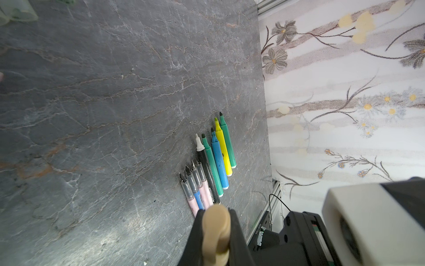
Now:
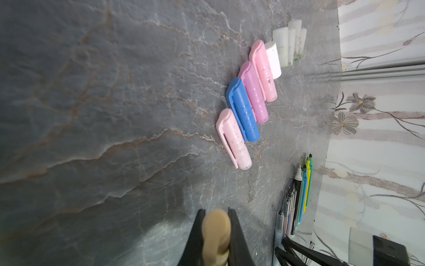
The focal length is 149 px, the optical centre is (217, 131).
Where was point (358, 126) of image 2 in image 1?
[287, 58]
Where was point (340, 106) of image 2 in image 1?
[268, 42]
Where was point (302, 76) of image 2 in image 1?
[139, 25]
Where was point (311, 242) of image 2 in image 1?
[276, 181]
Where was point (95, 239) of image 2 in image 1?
out of view
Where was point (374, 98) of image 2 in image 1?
[294, 22]
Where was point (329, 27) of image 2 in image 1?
out of view
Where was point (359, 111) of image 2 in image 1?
[285, 41]
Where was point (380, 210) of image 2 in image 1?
[321, 130]
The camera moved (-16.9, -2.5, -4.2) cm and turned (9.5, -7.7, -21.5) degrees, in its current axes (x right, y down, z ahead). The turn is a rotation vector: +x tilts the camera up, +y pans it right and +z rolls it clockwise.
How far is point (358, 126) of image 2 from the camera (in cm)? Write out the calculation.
In image 1: (287, 58)
Lens distortion: small, but non-square pixels can throw off triangulation
Depth by eye ≈ 64.4 cm
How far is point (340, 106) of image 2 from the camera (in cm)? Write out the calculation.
In image 1: (268, 42)
Lens distortion: small, but non-square pixels can throw off triangulation
Depth by eye ≈ 69.8 cm
